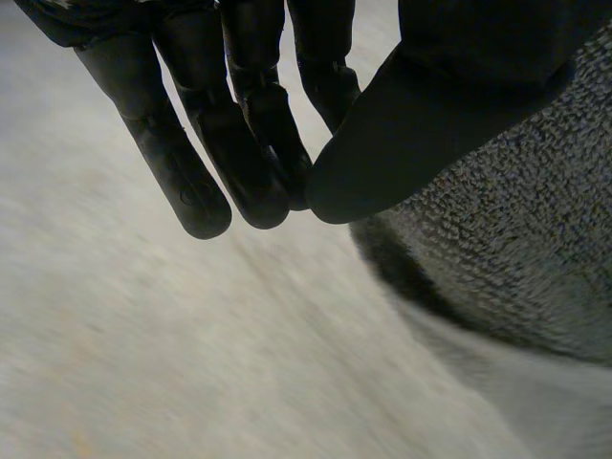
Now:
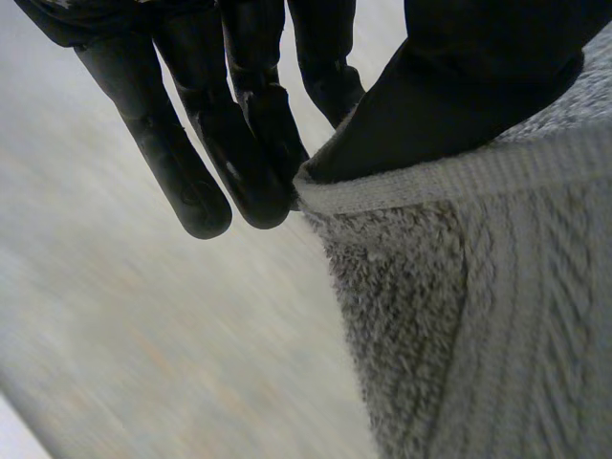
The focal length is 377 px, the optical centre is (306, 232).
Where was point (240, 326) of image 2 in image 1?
[189, 415]
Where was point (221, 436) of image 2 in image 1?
out of view
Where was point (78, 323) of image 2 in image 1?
[0, 377]
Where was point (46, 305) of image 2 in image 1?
out of view
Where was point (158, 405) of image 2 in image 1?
out of view
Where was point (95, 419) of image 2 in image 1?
out of view
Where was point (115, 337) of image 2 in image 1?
[36, 402]
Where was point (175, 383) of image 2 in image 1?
out of view
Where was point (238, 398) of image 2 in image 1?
out of view
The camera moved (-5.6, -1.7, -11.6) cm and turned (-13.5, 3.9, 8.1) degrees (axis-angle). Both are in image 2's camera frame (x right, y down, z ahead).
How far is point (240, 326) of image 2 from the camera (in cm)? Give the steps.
Match in image 1: (189, 415)
Lens distortion: small
Without the rotation = (189, 415) rotated by (13.5, -3.9, -8.1) degrees = (191, 333)
Parallax in x = 191 − 240 = -49 px
Pixels from centre = 191 − 306 = -115 px
Depth = (focal length × move right − pixels from centre × move ahead) ÷ parallax = (377 × (-5.6) − (-115) × (-11.6)) ÷ (-49) = (-2111.2 − 1334) ÷ (-49) = -3445.2 ÷ (-49) = 70.3 cm
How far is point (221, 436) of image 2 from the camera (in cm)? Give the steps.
Match in image 1: out of view, so can't triangulate
Estimated depth ≈ 64.4 cm
